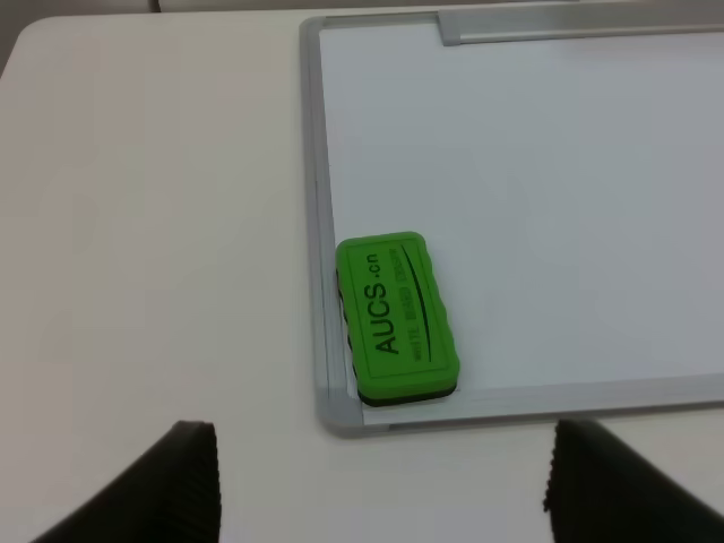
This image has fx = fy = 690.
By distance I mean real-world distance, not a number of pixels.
How far apart, point to point, are the spot at (286, 244) and the spot at (296, 251)? Tell me briefly.

It comes to 0.9 cm.

Please report how much more distance separates the camera from the spot at (123, 326) than from the spot at (714, 484). Tell me briefly.

The gap is 6.2 cm.

how far apart the spot at (569, 345) and the spot at (714, 484)
Tell me briefly.

Roughly 10.4 cm.

